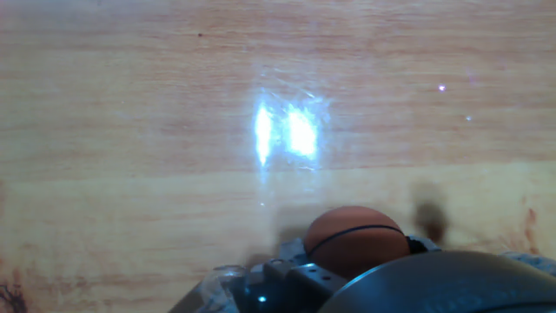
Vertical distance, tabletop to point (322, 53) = 0.0 in
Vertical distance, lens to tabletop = 13.4 in
